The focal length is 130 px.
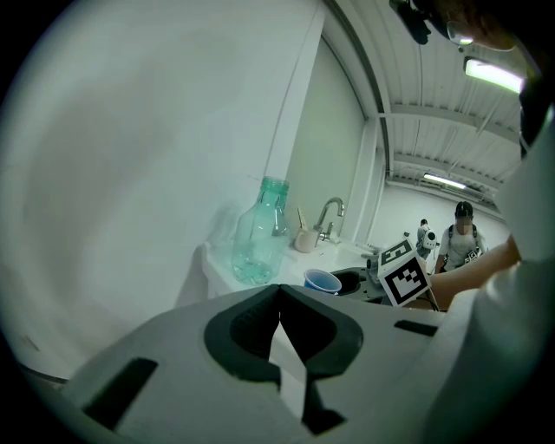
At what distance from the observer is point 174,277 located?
0.902ft

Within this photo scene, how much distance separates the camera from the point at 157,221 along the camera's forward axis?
0.741ft

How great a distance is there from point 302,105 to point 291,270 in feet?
1.961

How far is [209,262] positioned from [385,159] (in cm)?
419.7

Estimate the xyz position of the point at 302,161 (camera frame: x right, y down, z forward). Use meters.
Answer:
(0.144, -0.347, 0.717)

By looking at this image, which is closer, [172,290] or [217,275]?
[217,275]

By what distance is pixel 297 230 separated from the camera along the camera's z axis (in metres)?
0.586

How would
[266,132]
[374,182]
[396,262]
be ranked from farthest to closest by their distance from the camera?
[374,182]
[266,132]
[396,262]

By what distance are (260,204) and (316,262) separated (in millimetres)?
378

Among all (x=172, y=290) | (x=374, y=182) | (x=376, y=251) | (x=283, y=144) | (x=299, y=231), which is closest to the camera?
(x=172, y=290)

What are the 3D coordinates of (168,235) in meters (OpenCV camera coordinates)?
(-0.250, 0.033, 0.249)

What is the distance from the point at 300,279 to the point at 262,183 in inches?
10.82

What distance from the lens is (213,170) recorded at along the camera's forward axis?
28.6 cm

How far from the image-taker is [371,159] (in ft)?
4.999

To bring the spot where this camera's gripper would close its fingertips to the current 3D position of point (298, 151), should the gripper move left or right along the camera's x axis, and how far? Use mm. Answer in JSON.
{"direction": "right", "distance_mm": 110}

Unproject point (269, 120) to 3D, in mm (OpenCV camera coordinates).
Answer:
(-25, -308, 340)

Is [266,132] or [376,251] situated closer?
[266,132]

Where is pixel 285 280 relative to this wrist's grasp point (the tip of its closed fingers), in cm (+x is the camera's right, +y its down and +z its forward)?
(1.4, 10.4, 21.6)

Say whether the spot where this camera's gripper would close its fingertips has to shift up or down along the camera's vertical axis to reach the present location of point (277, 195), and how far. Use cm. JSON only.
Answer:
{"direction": "up", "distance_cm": 10.8}

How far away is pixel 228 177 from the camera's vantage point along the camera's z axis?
31.8 cm

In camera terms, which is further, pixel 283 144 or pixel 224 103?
pixel 283 144

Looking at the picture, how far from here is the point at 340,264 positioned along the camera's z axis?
2.604 feet

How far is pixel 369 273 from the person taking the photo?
19.4 cm

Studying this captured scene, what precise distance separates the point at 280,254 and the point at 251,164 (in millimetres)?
259

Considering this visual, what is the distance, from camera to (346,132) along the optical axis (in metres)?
1.092

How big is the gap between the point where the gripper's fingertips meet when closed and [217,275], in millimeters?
200

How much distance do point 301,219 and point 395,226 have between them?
452.4cm
